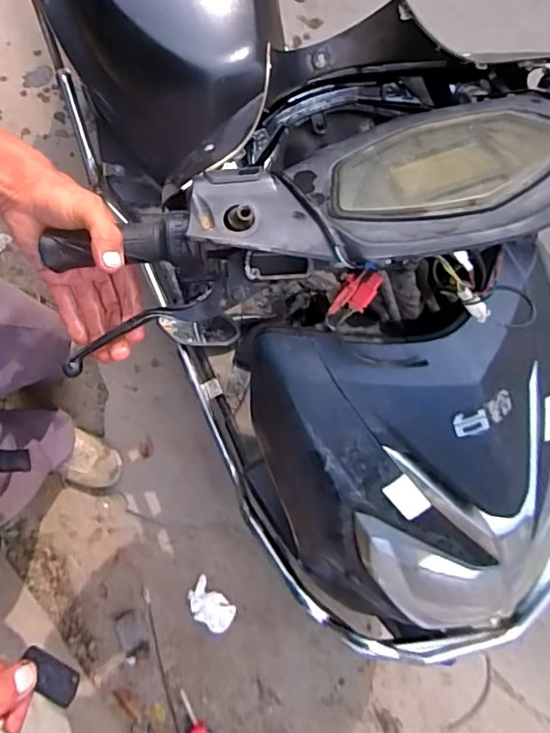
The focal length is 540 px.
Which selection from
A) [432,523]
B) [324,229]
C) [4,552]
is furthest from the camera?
[4,552]

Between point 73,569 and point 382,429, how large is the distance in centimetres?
100.9

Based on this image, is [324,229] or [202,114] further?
[202,114]

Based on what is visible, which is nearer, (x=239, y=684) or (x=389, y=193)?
(x=389, y=193)

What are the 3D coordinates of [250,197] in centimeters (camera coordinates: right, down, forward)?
(-1.9, -13.1, 39.0)

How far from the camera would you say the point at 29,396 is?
4.489ft

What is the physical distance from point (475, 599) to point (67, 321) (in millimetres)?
595

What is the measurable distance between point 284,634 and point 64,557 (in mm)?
509

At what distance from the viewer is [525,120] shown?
419 millimetres

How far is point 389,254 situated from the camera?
1.222 feet

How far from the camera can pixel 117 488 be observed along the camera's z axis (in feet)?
4.425

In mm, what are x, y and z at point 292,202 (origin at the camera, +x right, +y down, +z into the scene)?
(13, -127, 391)

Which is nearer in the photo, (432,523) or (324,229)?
(324,229)

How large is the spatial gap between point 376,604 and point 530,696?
79.1 centimetres

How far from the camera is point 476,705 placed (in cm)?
138.9

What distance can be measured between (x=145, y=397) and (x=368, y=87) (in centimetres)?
99.1

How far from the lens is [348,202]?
0.391 meters

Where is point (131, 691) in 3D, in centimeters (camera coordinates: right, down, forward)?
(-31.3, 63.0, 132.2)

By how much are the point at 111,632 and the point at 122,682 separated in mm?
90

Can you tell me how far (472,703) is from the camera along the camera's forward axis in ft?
4.561

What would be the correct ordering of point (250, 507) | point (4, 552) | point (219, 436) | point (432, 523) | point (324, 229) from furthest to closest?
1. point (4, 552)
2. point (219, 436)
3. point (250, 507)
4. point (432, 523)
5. point (324, 229)

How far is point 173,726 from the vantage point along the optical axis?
1318mm

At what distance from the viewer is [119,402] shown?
4.469 ft
